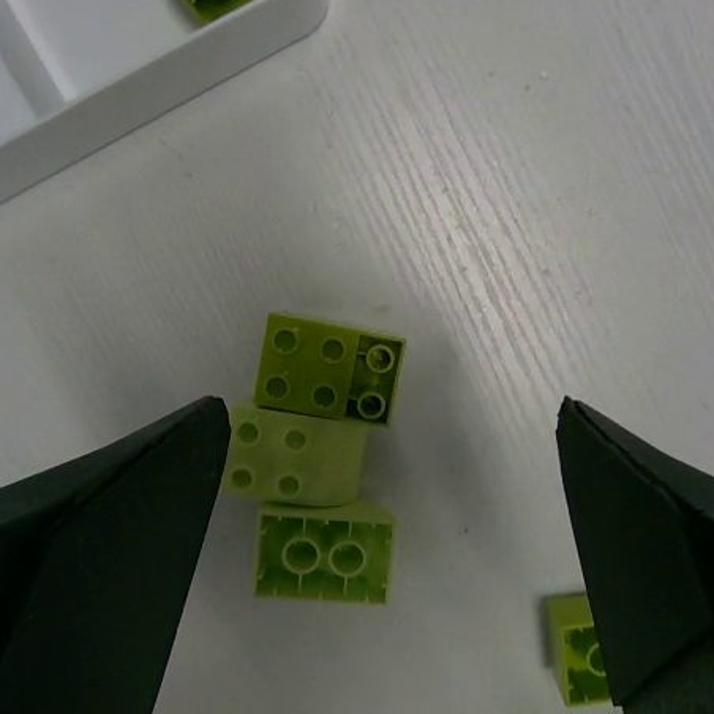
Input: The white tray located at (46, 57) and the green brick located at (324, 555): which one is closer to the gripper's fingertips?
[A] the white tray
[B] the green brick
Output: B
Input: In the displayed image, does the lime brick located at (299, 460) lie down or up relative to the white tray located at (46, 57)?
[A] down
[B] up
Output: A
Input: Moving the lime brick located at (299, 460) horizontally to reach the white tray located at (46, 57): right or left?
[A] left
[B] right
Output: A
